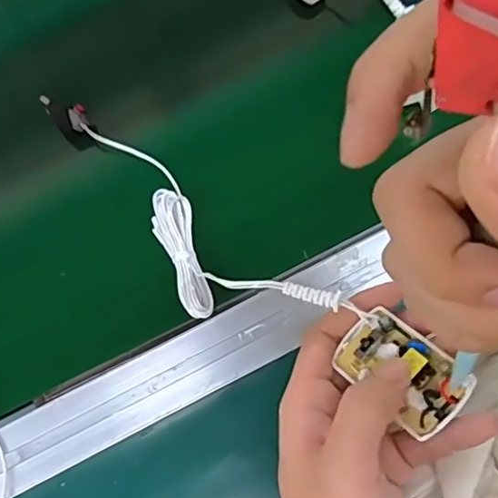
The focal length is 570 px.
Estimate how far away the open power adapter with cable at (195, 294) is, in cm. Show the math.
Edges: (39, 99), (474, 376)
Real size ≈ 30.1 cm
Size in the image = √((474 - 39)² + (376 - 99)²) = 516 px
Depth = focal length × real size / size in the image = 570 × 30.1 / 516 = 33.2 cm
